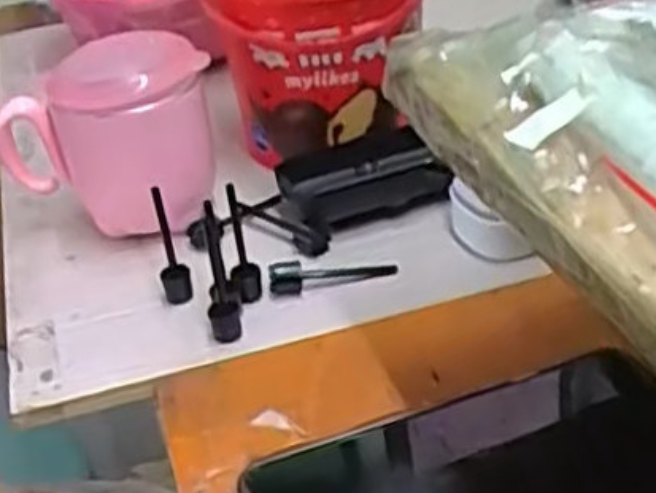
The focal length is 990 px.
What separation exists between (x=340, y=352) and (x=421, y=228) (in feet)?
0.352

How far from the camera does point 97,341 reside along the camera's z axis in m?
0.485

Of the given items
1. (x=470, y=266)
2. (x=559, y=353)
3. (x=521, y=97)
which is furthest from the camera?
(x=470, y=266)

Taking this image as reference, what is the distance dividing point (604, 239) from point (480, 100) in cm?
8.1

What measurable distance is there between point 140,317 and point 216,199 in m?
0.092

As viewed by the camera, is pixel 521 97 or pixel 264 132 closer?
pixel 521 97

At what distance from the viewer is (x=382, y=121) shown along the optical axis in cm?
55.2

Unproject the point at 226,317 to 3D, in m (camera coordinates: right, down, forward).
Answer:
(-0.047, 0.033, 0.458)

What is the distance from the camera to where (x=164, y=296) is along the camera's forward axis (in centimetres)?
49.4

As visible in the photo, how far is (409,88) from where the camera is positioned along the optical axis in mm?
357

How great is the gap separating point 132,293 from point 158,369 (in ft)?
0.213

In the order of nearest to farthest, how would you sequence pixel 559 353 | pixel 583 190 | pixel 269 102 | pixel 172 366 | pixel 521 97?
pixel 583 190 → pixel 521 97 → pixel 559 353 → pixel 172 366 → pixel 269 102

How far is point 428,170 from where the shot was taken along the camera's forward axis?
1.836ft

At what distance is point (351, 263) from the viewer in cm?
50.5

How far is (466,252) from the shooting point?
0.506 metres

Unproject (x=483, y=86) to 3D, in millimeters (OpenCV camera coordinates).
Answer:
(50, -51, 320)

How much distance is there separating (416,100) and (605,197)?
104 mm

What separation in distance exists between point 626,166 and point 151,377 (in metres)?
0.257

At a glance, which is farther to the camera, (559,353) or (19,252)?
(19,252)

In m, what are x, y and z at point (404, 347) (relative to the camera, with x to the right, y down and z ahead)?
(0.034, 0.045, 0.436)

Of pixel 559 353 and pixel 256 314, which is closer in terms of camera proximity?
pixel 559 353

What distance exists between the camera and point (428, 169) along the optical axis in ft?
1.835

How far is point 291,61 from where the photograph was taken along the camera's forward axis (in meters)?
0.528
